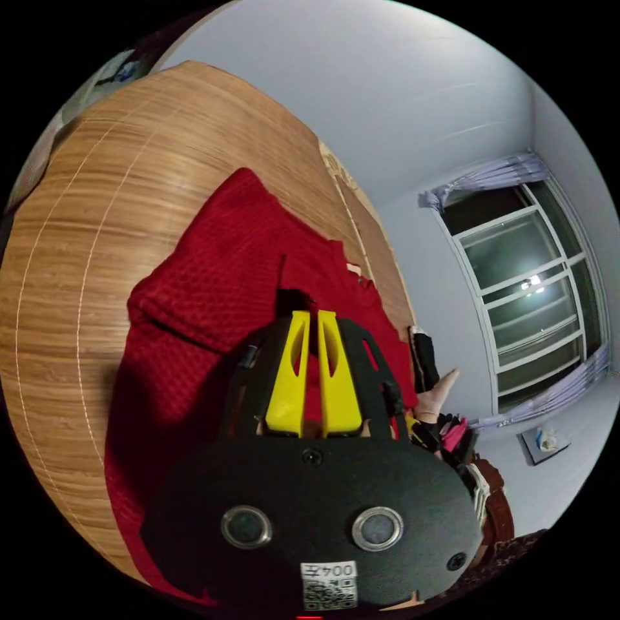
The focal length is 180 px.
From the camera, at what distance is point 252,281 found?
172 millimetres

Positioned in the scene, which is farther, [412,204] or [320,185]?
[412,204]

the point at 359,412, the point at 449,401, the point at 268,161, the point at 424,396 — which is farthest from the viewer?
the point at 449,401

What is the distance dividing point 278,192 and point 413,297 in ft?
6.913

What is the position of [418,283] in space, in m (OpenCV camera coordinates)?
(1.273, -0.392, 1.951)

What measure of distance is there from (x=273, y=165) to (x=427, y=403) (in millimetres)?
940

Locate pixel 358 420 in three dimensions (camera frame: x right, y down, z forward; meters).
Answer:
(0.018, 0.041, 0.062)

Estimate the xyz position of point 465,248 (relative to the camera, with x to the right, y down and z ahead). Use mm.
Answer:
(1908, -830, 1680)

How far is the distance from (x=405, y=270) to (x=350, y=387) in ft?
7.720

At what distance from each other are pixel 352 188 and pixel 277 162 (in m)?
0.832

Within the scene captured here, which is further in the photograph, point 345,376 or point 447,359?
point 447,359

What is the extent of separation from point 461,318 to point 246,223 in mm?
2256

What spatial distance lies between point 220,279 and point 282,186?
0.953ft

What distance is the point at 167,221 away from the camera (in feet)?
0.423

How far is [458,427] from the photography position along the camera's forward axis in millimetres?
606

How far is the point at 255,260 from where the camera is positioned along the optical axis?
0.185 metres

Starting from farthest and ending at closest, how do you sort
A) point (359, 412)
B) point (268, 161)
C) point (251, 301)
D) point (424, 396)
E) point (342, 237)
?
point (424, 396), point (342, 237), point (268, 161), point (251, 301), point (359, 412)

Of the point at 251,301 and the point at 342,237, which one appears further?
the point at 342,237

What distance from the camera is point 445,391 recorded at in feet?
2.020

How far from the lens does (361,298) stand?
402mm

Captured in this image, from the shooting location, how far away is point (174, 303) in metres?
0.101

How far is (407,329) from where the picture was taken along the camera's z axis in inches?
33.84

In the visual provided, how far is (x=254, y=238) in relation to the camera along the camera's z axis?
19.0 cm
